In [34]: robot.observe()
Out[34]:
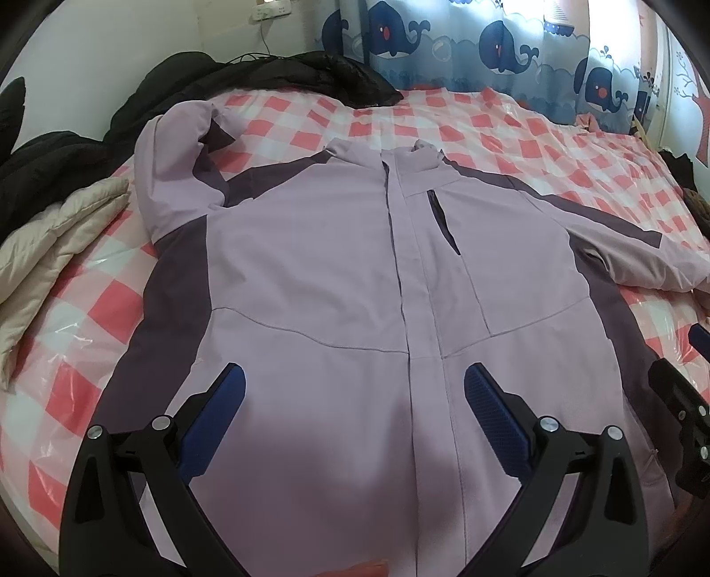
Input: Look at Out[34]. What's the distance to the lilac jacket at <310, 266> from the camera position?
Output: 262 mm
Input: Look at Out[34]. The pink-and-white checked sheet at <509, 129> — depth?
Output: 533 mm
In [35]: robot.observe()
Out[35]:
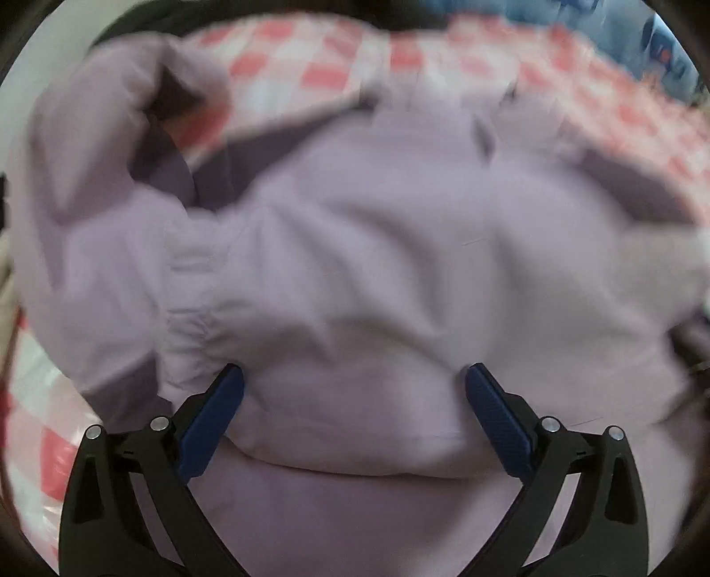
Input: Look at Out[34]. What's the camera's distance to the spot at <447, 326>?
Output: 220 mm
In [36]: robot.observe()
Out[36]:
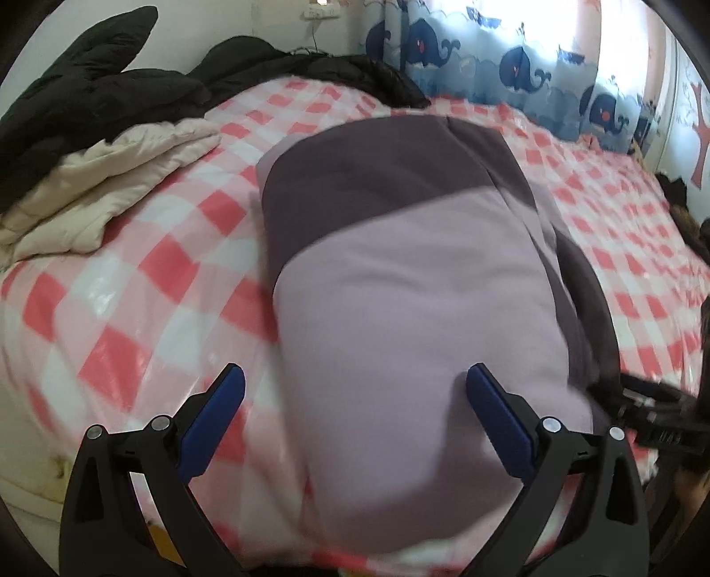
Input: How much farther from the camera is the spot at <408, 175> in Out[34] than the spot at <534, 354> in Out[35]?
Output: 292 mm
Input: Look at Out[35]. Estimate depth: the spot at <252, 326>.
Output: 123 mm
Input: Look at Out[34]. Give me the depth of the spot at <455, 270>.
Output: 263 mm
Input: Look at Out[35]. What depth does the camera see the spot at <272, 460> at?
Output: 112 mm
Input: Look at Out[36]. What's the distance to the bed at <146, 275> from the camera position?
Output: 204 mm
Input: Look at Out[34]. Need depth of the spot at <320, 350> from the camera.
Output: 208 mm
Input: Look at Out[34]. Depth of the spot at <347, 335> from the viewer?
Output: 219 mm
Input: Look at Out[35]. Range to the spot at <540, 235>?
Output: 142 mm
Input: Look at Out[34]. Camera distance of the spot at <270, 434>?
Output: 162 mm
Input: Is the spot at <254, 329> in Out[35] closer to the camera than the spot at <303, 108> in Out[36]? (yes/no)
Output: yes
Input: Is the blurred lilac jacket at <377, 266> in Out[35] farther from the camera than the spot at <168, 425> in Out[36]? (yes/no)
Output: yes
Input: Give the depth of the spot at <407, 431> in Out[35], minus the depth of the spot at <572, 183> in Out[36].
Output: -535 mm
